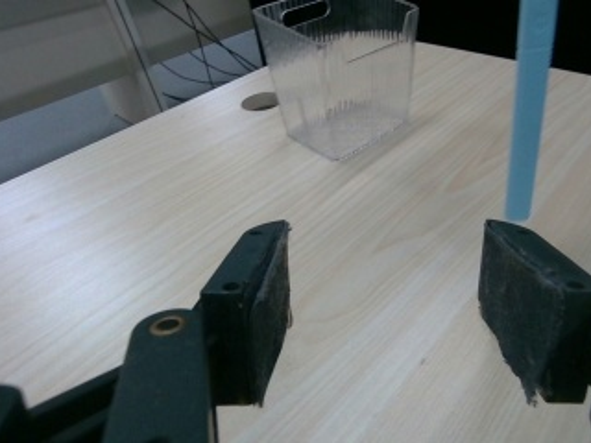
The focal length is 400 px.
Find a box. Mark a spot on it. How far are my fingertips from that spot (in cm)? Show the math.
Where the fingertips would meet: pixel (388, 248), depth ≈ 11.4 cm
Box: pixel (340, 76), depth ≈ 30.7 cm
Forward = object depth - fingertip depth = 30.7 - 11.4 = 19.3 cm
Right of the fingertips ≈ -2.0 cm
Down from the fingertips ≈ -11.9 cm
Straight-line distance = sqrt(forward^2 + right^2 + down^2) = sqrt(19.3^2 + (-2.0)^2 + (-11.9)^2) = 22.8 cm
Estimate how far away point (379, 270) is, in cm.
26.4
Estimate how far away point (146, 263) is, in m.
0.282
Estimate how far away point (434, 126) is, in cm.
39.4
